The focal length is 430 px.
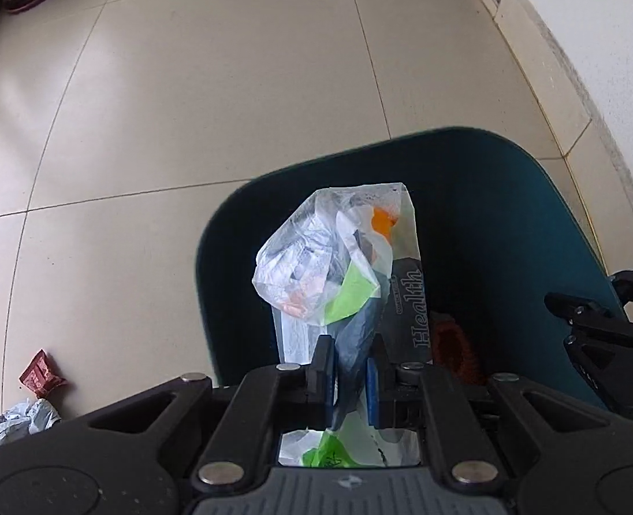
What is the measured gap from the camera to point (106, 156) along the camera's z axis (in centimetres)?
59.8

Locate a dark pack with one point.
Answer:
(407, 313)

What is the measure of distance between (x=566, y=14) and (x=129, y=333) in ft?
2.465

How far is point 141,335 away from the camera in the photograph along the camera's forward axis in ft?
1.621

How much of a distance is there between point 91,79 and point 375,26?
1.753ft

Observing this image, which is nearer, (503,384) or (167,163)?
(503,384)

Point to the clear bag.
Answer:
[335,274]

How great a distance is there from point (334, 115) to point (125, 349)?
1.422 ft

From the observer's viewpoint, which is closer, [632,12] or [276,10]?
[632,12]

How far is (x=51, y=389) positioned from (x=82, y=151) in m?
0.367

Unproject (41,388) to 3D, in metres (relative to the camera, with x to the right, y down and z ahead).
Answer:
(-0.348, 0.166, 0.442)

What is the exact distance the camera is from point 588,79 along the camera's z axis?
470mm

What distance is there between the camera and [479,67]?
0.649 meters

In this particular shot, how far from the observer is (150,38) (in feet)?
2.323

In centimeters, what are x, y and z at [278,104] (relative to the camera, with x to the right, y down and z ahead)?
(-6.1, -23.1, 62.4)

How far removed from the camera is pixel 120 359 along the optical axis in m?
0.483

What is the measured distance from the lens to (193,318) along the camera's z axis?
1.648ft

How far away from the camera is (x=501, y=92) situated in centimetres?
62.2

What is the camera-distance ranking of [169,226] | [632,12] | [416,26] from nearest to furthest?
[632,12], [169,226], [416,26]
